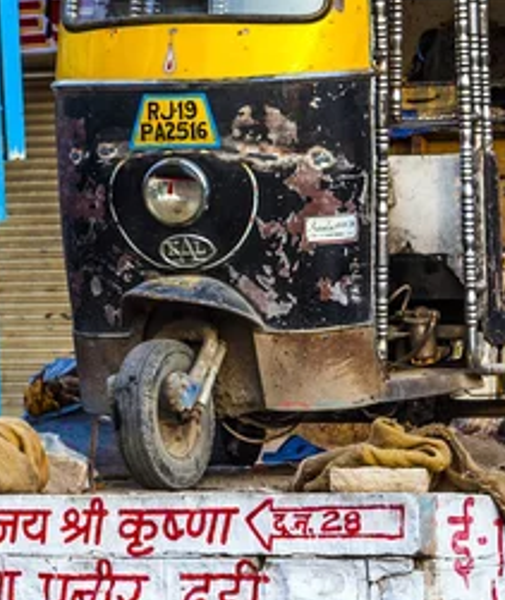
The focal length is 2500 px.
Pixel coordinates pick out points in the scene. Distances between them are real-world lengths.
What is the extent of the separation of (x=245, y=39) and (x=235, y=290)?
3.03 ft

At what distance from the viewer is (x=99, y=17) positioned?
9.47 meters

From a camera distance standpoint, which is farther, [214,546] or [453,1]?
[453,1]

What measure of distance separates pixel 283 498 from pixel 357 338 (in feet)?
6.42

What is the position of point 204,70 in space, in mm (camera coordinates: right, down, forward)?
(-176, -844, 9164)

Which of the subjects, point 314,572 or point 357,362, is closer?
point 314,572

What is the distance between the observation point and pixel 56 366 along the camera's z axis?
12.3 m

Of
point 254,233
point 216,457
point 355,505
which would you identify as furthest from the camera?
point 216,457

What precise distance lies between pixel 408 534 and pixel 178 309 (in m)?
2.35

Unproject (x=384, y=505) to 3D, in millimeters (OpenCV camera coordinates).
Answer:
(381, 595, 7247)

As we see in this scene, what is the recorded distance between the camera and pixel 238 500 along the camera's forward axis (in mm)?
7559

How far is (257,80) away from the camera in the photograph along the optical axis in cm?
911

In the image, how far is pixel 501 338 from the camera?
32.5ft

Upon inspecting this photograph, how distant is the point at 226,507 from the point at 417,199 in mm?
2519

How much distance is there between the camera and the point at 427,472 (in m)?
7.71

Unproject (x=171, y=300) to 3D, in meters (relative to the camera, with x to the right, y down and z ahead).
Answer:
(-0.29, 0.00, 9.09)

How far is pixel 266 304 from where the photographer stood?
30.2 feet

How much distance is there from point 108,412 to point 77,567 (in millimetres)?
1559

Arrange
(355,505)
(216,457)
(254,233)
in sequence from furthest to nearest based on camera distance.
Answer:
(216,457)
(254,233)
(355,505)

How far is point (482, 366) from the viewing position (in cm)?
982

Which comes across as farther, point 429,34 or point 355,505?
point 429,34

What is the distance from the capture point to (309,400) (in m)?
9.29

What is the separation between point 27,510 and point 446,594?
1.44 meters
